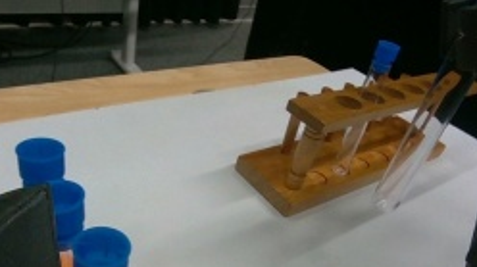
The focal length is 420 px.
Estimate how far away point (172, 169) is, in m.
0.34
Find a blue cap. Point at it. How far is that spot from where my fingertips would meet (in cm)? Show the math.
Where the fingertips would meet: pixel (258, 213), depth ≈ 11.4 cm
Blue cap: pixel (102, 246), depth ≈ 11.9 cm
Forward = object depth − fingertip depth = 11.9 − 11.4 = 0.5 cm
Right of the fingertips ≈ -4.4 cm
Down from the fingertips ≈ 1.0 cm
Total distance = √(forward² + right² + down²) = √(0.5² + (-4.4)² + 1.0²) = 4.5 cm
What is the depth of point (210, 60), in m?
2.18
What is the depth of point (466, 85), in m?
0.17
